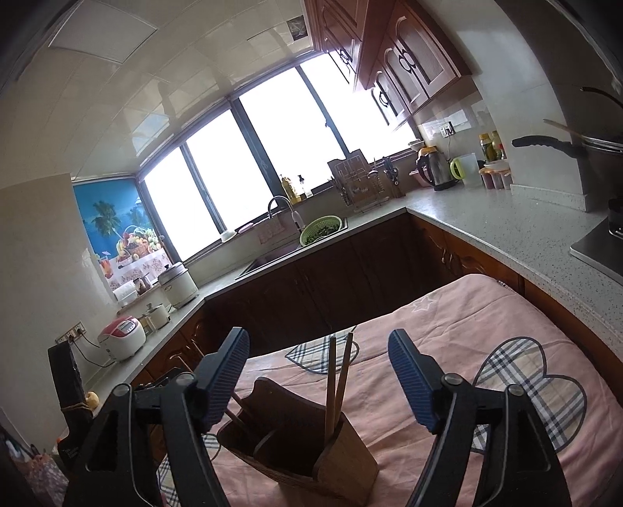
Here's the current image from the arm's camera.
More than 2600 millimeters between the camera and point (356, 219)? No.
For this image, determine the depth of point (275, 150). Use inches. The camera is 67.9 inches from point (275, 150).
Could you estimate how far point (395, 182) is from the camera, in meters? It's roughly 1.437 meters from the lens.
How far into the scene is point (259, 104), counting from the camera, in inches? That's 63.3 inches.
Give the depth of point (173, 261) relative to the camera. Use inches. Point (173, 261) sits about 81.6 inches away.
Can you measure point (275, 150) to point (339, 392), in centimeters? roughly 189.6 centimeters
